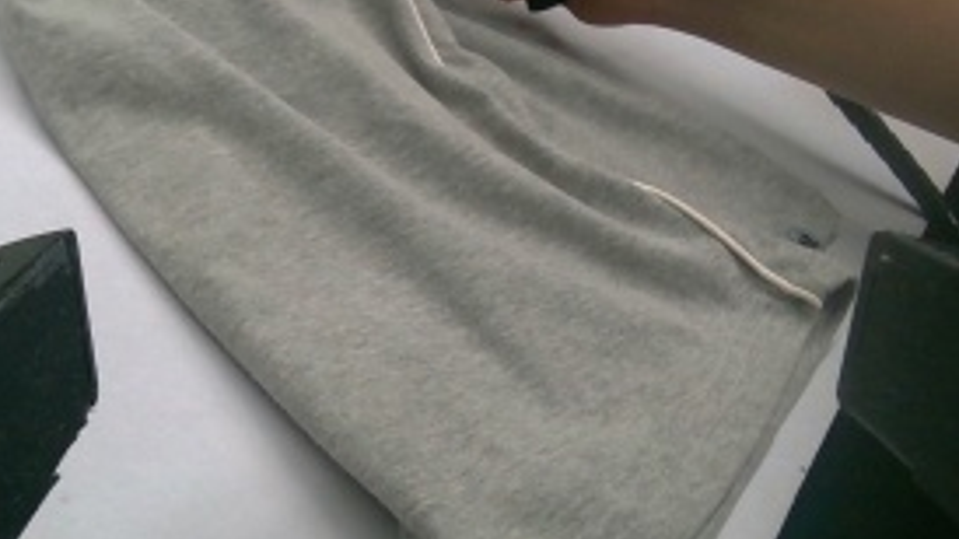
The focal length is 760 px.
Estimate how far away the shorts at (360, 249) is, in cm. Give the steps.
Physical size ≈ 27.8 cm
Endpoints: (0, 42), (749, 474)
Size in pixels = sqrt((749 - 0)^2 + (474 - 42)^2) = 865 px
Distance from the camera = focal length * physical size / size in pixels = 760 * 27.8 / 865 = 24.4 cm
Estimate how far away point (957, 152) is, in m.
0.451
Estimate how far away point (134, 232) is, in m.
0.219
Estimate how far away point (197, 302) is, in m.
0.206
